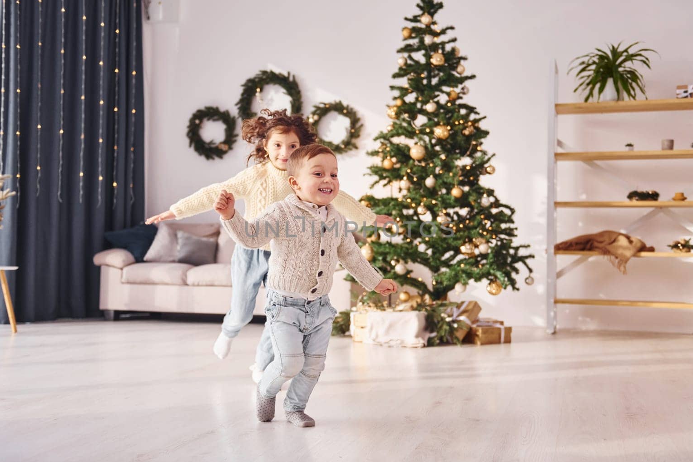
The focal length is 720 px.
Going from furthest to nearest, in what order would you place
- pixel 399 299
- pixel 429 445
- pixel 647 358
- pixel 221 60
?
1. pixel 221 60
2. pixel 399 299
3. pixel 647 358
4. pixel 429 445

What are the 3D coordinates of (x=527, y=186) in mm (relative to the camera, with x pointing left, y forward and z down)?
(-1365, 5476, -338)

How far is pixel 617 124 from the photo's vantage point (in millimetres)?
5285

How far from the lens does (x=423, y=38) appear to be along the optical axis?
14.7ft

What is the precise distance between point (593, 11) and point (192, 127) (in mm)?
3372

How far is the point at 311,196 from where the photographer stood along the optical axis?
2.28m

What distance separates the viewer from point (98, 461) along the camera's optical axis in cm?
198

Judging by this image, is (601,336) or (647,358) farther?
(601,336)

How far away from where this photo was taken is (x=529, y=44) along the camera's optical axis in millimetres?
5502

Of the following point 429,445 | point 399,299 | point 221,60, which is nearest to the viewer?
point 429,445

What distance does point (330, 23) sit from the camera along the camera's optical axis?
5.96 meters

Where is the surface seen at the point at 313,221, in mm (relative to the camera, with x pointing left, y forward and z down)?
(104, 2295, -30)

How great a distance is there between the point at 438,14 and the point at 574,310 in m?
2.50

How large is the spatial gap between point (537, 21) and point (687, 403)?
3523mm

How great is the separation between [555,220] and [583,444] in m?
2.91

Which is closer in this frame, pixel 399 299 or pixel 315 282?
pixel 315 282

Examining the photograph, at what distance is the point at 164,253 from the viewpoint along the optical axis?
5.63 meters

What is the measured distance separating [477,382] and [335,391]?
66cm

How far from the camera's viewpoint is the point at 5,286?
4592mm

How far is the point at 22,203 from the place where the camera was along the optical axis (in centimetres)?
520

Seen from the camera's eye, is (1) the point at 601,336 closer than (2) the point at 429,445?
No

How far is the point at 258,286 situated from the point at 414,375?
0.86 meters

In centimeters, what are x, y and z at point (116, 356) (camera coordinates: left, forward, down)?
(121, 381, 66)
